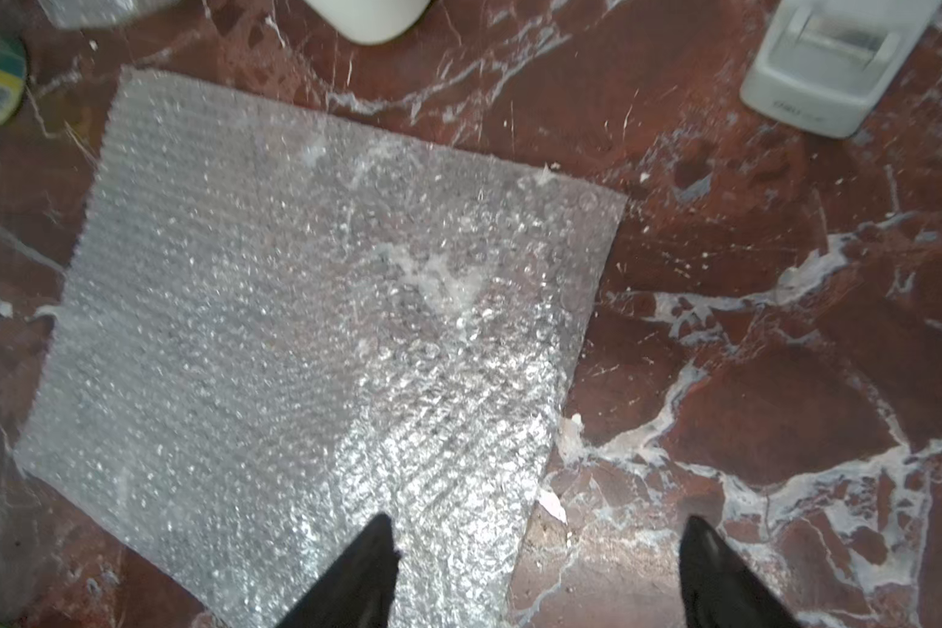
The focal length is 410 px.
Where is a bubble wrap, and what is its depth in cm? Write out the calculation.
Position in the image: (325, 310)
Endpoints: (234, 627), (375, 129)
Span in pixels = √((375 - 234)² + (627 - 129)²) = 518 px
Actual span ≈ 30.6 cm
Distance from the camera = focal length · actual span / span in pixels = 410 · 30.6 / 518 = 24.2 cm
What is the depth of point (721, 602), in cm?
7.4
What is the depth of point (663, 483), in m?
0.195
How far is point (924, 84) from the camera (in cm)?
17.6
